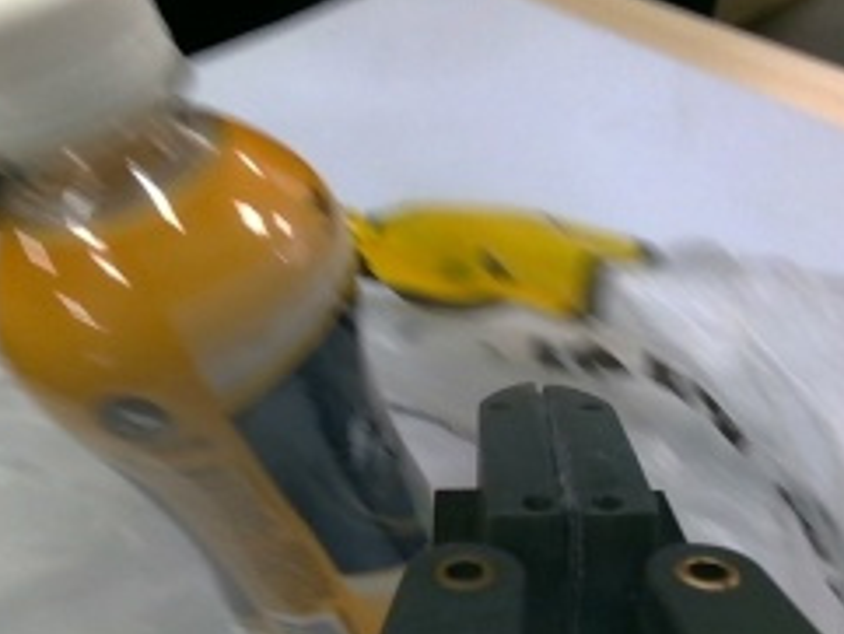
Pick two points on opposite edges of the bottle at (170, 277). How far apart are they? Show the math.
Real size ≈ 5.3 cm
Edge pixels: (37, 395), (302, 161)
Size in pixels = √((302 − 37)² + (395 − 161)²) = 354 px
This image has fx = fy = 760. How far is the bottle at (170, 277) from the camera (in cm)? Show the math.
Distance = focal length × real size ÷ size in pixels = 760 × 5.3 ÷ 354 = 11.4 cm
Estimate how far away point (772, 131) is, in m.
0.327
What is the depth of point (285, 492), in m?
0.136
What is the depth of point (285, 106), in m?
0.423
